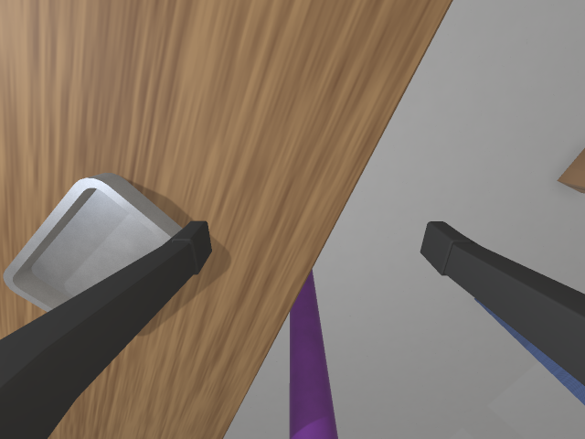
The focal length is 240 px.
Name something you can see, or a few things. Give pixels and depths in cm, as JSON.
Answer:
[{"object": "tray", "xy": [88, 240], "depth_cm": 20.1}]

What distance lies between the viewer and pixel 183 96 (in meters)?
0.16

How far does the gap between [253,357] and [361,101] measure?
10.57 inches

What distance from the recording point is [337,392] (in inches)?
57.19

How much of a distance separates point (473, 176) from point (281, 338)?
1177 mm

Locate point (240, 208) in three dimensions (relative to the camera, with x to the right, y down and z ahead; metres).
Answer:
(-0.042, -0.009, 0.194)

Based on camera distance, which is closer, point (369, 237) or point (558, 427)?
point (369, 237)

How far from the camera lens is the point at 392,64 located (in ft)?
0.51

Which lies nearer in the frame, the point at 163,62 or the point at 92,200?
the point at 163,62

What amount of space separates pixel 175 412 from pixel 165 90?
0.36 metres

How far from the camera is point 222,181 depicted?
185 mm

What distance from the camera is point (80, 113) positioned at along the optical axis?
6.53 inches

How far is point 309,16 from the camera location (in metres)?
0.15

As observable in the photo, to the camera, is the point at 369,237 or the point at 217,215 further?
the point at 369,237

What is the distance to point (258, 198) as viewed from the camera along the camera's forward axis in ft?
0.63

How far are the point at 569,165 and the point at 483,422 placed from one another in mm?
1724

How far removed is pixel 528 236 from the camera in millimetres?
1051

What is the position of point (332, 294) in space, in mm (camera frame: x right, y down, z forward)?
(195, 366, 1162)
